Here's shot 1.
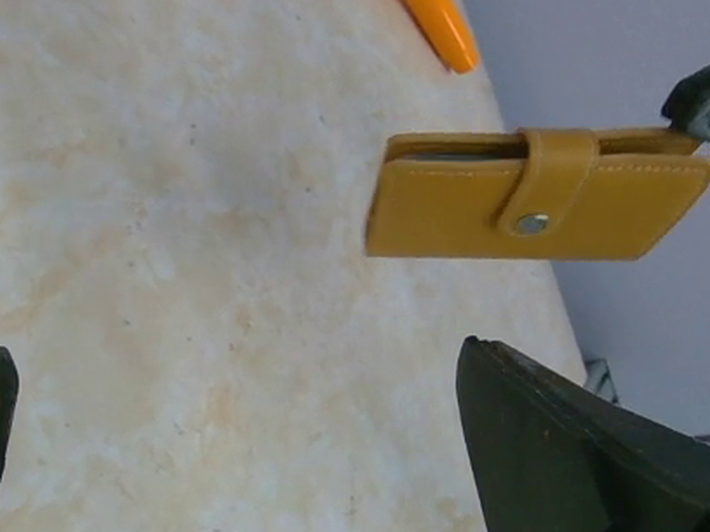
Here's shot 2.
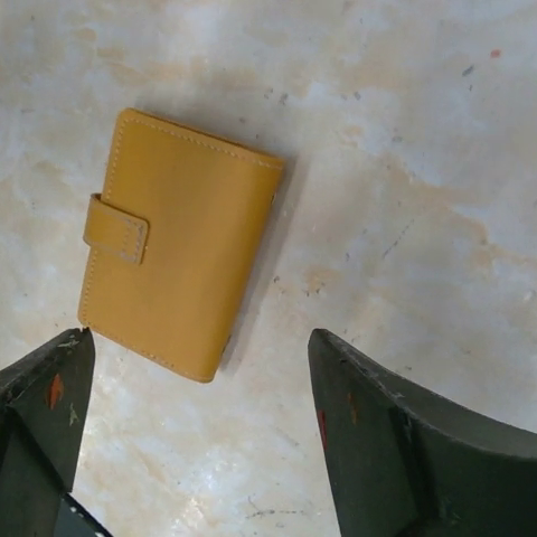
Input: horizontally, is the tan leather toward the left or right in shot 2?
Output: Left.
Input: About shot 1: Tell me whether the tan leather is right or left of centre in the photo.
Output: Right.
